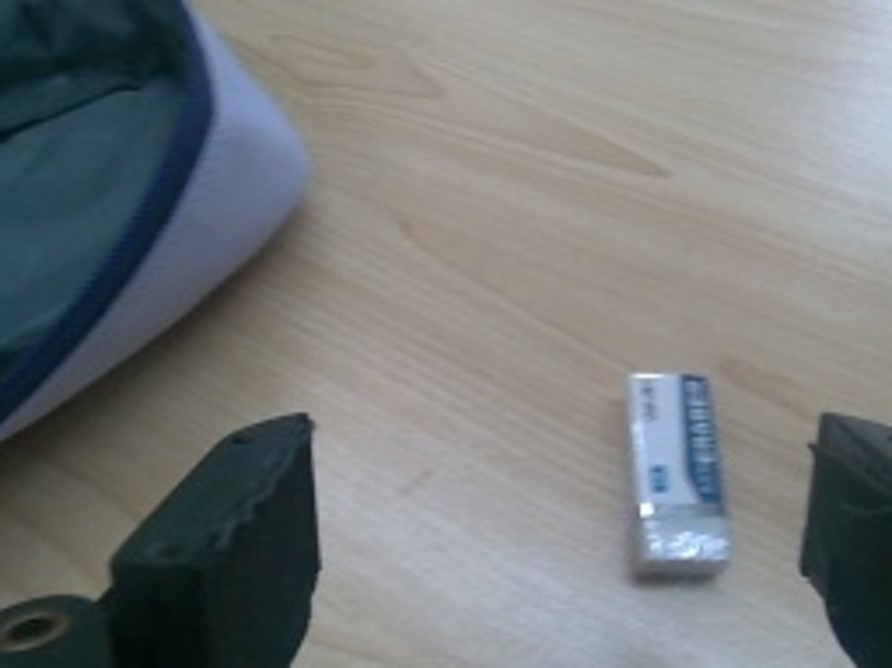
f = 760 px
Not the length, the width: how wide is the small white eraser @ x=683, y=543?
From the image, the width of the small white eraser @ x=683, y=543 is estimated at 1.8 centimeters.
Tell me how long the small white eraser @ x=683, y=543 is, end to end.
The real-world length of the small white eraser @ x=683, y=543 comes to approximately 4.3 centimeters.
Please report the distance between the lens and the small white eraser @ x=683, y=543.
Measured from the camera, the small white eraser @ x=683, y=543 is 14.8 centimeters away.
